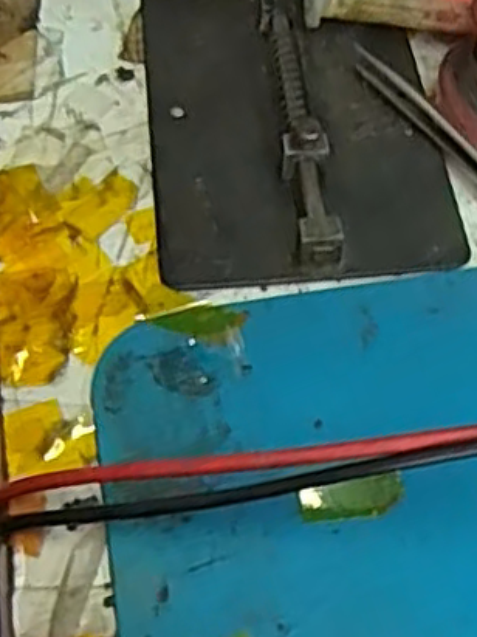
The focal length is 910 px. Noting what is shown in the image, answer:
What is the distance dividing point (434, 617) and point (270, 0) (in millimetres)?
179

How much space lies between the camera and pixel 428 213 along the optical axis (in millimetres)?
238

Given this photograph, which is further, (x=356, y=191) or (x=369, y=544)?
(x=356, y=191)

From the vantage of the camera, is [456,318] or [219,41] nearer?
[456,318]

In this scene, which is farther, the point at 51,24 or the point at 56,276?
the point at 51,24

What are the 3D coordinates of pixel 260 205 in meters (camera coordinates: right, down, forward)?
(0.006, -0.030, 0.238)

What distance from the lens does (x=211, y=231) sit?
0.761ft

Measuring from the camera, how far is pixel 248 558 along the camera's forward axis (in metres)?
0.191

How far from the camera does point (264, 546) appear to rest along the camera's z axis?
193mm

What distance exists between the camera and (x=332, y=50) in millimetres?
269

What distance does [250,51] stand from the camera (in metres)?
0.266

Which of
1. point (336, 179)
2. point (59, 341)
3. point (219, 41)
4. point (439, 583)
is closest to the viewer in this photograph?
point (439, 583)

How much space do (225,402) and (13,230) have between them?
0.241 feet

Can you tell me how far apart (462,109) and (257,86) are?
0.059 m

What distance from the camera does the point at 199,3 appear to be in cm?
27.9

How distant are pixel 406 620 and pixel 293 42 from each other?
16.4 centimetres

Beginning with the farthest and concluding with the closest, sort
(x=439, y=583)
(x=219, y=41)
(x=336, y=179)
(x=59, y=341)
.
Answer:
(x=219, y=41)
(x=336, y=179)
(x=59, y=341)
(x=439, y=583)

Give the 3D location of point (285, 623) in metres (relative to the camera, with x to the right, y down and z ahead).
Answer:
(0.010, 0.062, 0.186)

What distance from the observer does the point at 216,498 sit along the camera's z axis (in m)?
0.185

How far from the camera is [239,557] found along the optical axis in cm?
19.1

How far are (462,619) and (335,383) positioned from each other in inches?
2.32

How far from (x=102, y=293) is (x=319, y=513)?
76 mm

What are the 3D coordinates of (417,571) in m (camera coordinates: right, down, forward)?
(0.038, 0.053, 0.190)
